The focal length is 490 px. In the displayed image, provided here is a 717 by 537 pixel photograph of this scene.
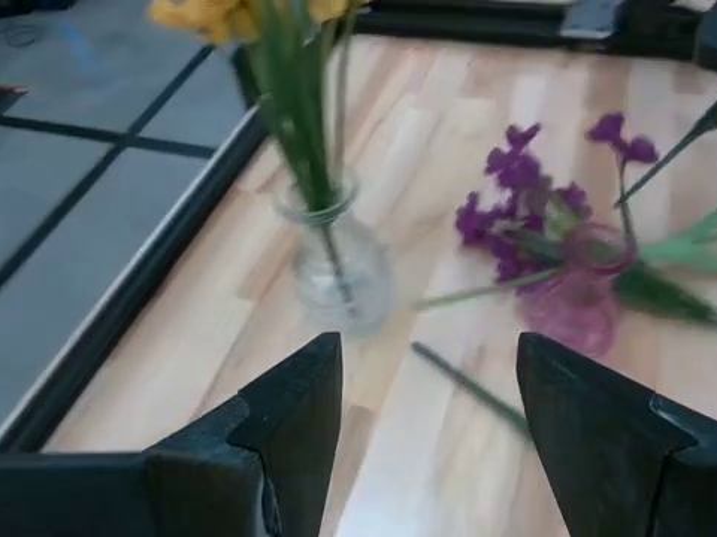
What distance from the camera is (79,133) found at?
7.305 feet

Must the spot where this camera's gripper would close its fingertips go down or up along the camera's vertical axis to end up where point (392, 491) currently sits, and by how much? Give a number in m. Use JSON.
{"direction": "down", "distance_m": 0.123}

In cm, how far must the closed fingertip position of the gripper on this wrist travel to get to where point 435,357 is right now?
25.5

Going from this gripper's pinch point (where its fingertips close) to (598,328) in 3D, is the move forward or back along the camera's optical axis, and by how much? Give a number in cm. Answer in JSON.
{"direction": "forward", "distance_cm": 18.5}

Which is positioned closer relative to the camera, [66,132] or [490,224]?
[490,224]

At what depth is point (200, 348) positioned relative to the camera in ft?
1.297

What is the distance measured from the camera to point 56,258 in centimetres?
177.6

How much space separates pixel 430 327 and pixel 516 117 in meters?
0.268

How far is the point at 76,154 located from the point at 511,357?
2.291 meters

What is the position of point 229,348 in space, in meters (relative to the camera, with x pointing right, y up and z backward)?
(-0.102, -0.064, -0.391)

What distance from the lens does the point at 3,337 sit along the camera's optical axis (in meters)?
1.601

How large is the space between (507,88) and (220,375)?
423 millimetres

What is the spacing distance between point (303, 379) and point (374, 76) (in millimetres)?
562

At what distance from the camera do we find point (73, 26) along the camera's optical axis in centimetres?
289.5

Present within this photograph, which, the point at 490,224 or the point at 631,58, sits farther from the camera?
the point at 631,58

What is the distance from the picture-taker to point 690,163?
42.8 centimetres

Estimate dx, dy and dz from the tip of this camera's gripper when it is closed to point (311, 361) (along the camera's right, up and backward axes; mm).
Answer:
(-25, 3, 21)

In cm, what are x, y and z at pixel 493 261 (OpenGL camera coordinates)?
(11.3, 0.6, -39.9)

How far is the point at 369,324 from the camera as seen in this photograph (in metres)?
0.361

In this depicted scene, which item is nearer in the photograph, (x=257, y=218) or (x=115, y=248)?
(x=257, y=218)

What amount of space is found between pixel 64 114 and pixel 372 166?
2398 mm

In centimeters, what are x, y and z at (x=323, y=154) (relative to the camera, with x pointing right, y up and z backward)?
(-1.9, 6.2, -26.5)

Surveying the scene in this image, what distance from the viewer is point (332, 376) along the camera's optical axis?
0.294ft

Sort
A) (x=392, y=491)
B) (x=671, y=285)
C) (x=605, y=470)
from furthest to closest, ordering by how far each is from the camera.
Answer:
(x=671, y=285)
(x=392, y=491)
(x=605, y=470)

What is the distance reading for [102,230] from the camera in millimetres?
1823

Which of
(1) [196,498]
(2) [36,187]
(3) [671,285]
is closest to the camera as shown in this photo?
(1) [196,498]

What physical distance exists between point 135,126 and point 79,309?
3.169ft
